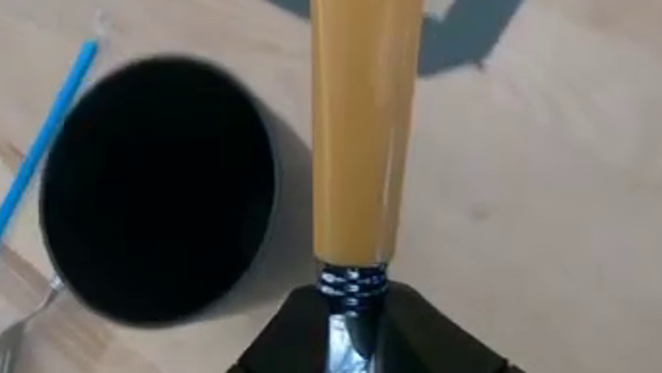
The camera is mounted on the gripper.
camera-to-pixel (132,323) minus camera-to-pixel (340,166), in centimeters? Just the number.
7.1

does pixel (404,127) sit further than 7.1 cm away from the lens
yep

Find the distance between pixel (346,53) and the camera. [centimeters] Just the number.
8.8

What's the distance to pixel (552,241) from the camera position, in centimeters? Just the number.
26.4

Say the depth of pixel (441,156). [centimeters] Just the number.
28.1

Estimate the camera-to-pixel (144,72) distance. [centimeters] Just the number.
17.8

